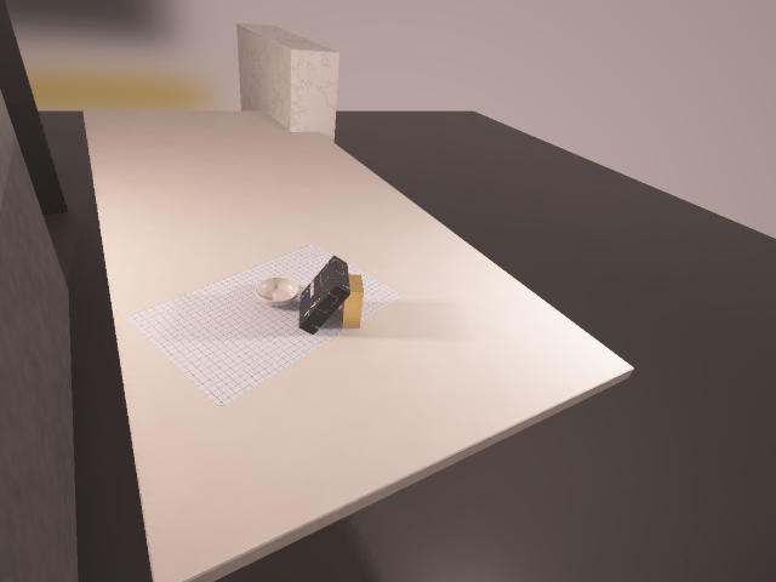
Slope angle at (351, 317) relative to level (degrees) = 90
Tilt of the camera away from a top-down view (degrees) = 56
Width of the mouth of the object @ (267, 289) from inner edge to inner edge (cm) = 8.0
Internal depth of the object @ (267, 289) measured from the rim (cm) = 1.9
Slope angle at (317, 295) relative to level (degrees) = 57
